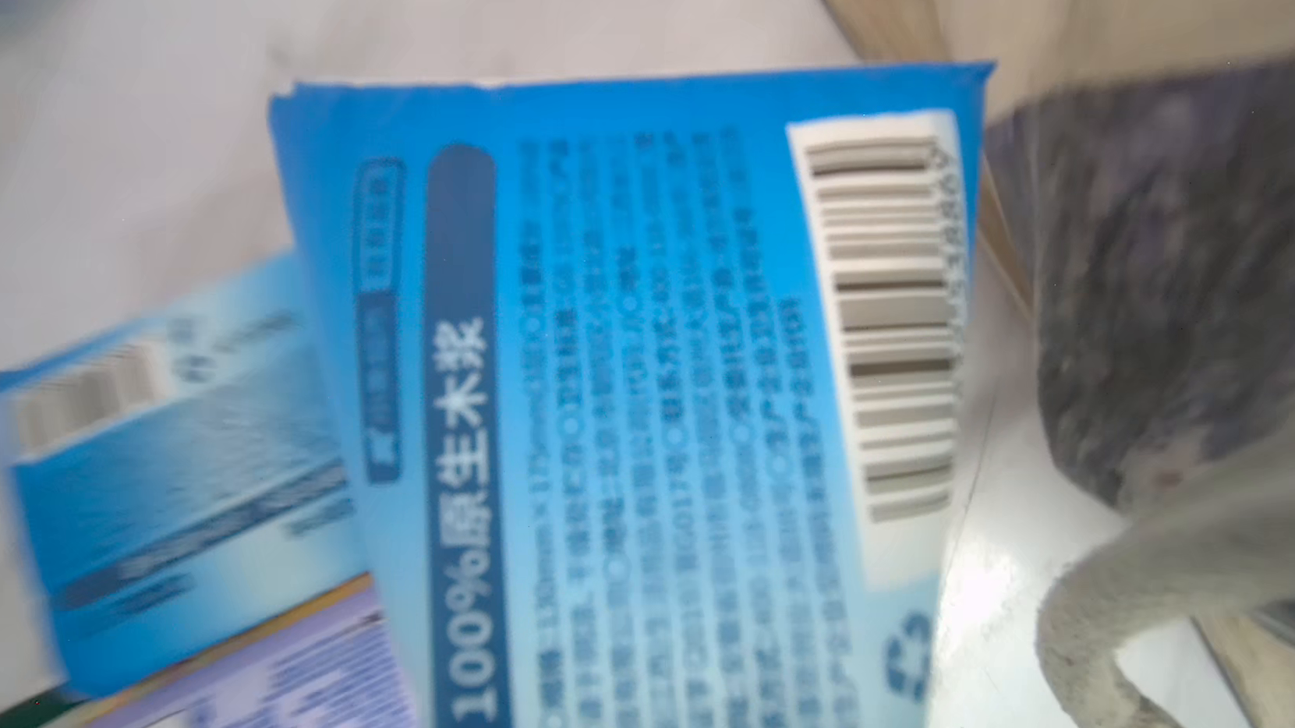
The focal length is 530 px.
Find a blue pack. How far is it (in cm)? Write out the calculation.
Pixel: (163, 441)
Edges: (122, 326), (245, 629)
Apparent size = √((245 − 122)² + (629 − 326)²) = 327 px
Real size ≈ 8.6 cm
Depth = focal length × real size / apparent size = 530 × 8.6 / 327 = 13.9 cm
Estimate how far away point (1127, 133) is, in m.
0.11
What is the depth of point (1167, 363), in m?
0.10
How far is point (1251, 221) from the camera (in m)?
0.10
